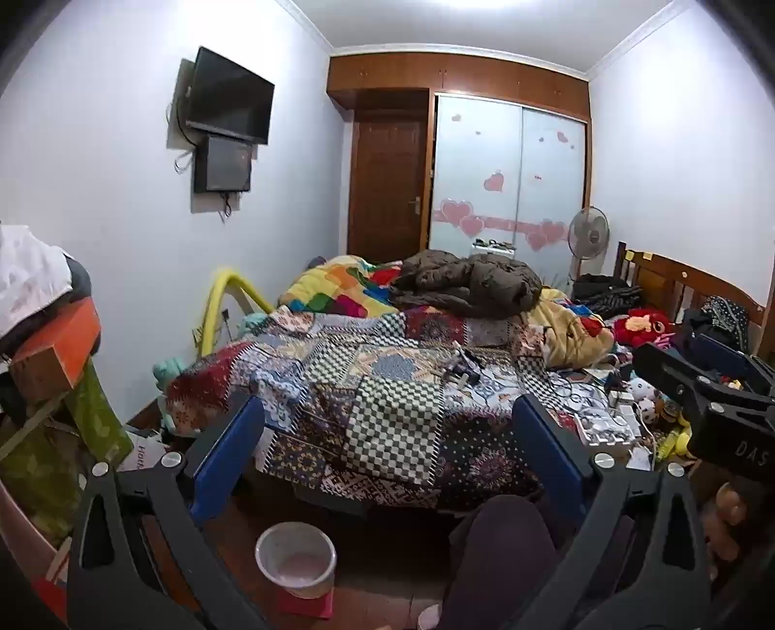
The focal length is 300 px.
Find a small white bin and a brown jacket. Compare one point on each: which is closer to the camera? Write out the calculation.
Small white bin: at (294, 554), depth ~ 58.1 cm
Brown jacket: at (480, 285), depth ~ 94.0 cm
Compare the depths: 58.1 < 94.0
Closer to the camera: small white bin
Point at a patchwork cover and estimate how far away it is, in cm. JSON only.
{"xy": [364, 420], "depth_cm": 60.7}
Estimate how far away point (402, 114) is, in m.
2.770
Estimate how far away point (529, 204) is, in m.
2.352
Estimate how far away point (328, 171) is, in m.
2.719
